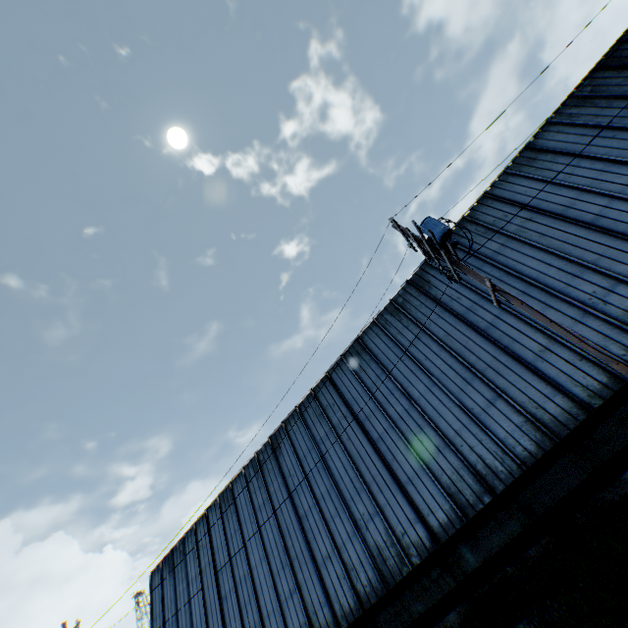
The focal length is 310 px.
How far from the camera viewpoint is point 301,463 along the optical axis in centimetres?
1759

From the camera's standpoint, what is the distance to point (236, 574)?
1764 centimetres

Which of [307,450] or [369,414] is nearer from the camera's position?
[369,414]

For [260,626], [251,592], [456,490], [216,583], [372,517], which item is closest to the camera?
[456,490]

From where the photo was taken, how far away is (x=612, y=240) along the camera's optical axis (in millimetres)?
11867

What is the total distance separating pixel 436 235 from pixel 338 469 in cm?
1247

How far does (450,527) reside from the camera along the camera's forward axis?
11.8 metres

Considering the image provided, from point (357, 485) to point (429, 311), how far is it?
9131mm

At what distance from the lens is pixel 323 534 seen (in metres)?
15.1

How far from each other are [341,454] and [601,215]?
50.4 ft

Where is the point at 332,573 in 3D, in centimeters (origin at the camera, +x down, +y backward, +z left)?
(1166, -1410, -82)

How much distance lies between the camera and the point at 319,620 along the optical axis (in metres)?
13.7

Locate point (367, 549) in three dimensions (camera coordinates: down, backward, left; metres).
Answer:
(10.11, -13.45, -2.29)

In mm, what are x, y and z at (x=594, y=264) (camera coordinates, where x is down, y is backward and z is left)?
(-1890, -11977, -10685)

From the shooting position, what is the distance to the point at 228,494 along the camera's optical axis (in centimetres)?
2066

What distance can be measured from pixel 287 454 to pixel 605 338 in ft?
51.9

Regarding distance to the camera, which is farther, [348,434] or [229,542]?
[229,542]

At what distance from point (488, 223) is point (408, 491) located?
13.1m

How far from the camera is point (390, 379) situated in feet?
52.3

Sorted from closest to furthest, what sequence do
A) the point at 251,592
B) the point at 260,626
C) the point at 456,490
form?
1. the point at 456,490
2. the point at 260,626
3. the point at 251,592

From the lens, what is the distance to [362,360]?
57.5 ft

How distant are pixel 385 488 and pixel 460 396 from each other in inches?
207

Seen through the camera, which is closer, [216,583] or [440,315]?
[440,315]
